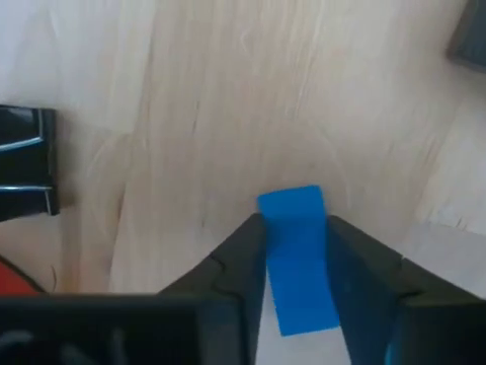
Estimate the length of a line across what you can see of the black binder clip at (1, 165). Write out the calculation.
Actual size ≈ 3.4 cm
Edge pixels: (1, 104), (1, 221)
Size in pixels = 221 − 104 = 117 px
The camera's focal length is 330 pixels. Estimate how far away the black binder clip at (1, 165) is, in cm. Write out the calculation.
Depth = focal length × actual size / size in pixels = 330 × 3.4 / 117 = 9.6 cm
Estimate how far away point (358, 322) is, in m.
0.079
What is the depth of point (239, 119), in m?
0.094
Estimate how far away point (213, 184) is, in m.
0.099
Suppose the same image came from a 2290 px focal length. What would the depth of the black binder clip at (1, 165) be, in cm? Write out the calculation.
Depth = focal length × actual size / size in pixels = 2290 × 3.4 / 117 = 66.5 cm
